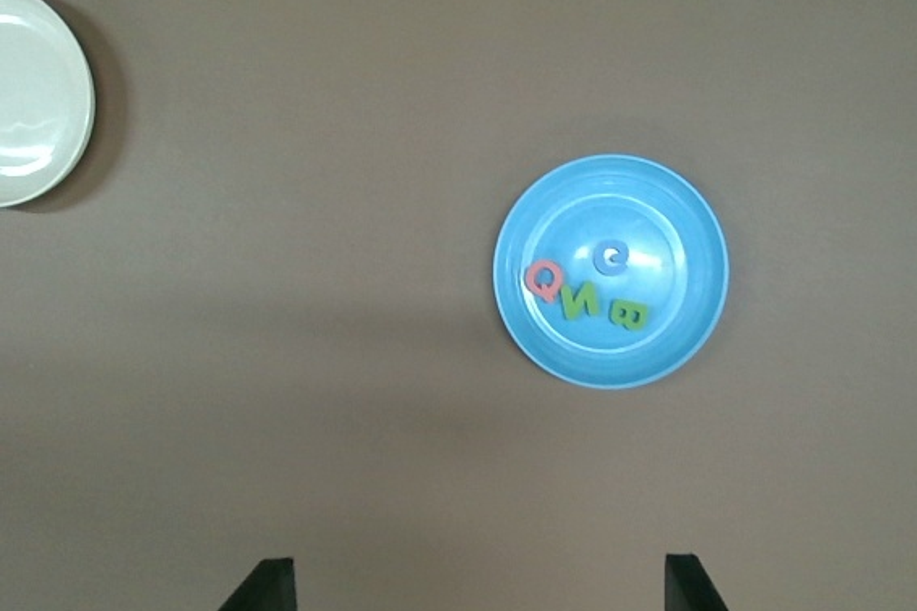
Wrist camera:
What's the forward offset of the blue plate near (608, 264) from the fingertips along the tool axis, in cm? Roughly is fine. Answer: 39cm.
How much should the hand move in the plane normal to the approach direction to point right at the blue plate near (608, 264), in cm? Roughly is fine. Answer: You'd move 9cm to the right and 8cm up.
